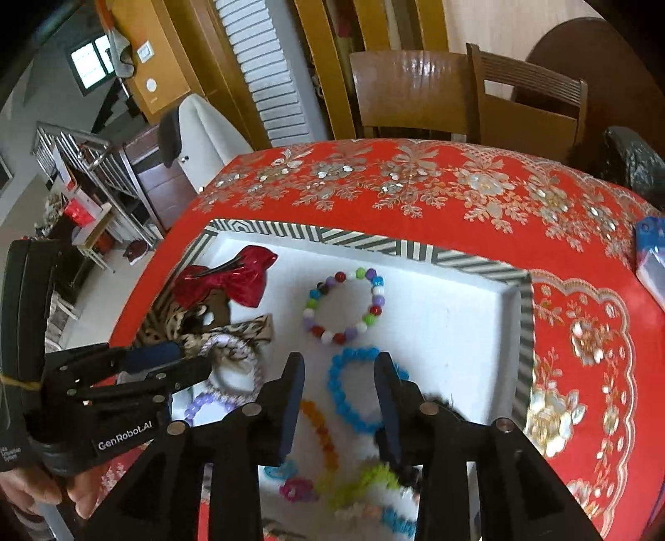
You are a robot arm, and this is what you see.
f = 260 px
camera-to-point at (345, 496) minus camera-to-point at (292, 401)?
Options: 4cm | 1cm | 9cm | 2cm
4cm
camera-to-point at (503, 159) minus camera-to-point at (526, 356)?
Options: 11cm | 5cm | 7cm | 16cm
16cm
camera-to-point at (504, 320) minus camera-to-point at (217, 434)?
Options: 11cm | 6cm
11cm
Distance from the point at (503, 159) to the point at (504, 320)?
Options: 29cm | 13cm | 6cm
29cm
